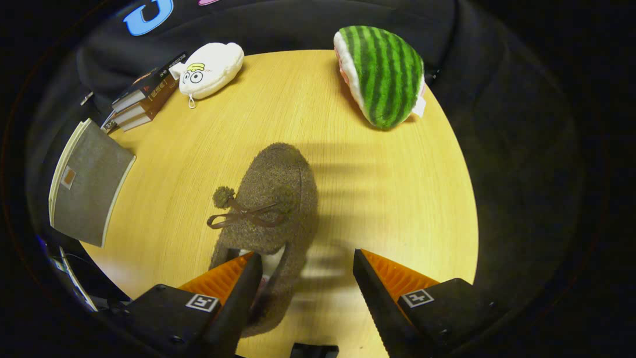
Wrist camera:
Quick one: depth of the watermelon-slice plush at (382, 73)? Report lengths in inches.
About 8.5 inches from the camera.
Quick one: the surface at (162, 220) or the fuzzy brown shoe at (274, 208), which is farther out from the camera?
It's the surface at (162, 220).
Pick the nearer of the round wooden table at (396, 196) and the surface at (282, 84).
The round wooden table at (396, 196), it seems.
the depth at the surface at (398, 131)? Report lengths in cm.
About 26.6 centimetres from the camera.
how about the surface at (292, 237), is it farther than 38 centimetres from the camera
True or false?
false
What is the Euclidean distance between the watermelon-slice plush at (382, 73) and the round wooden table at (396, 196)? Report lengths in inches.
Approximately 7.5 inches.
